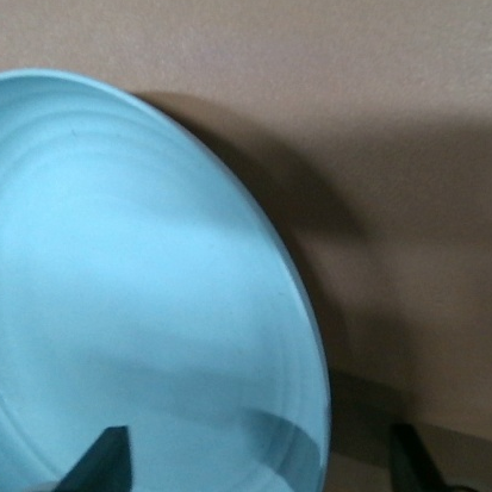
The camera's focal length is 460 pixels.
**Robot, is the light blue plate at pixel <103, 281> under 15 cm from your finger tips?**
yes

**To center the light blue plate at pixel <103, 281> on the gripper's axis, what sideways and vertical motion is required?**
6.5 cm to the left / 5.0 cm up

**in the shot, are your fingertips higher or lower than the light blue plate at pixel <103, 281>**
lower

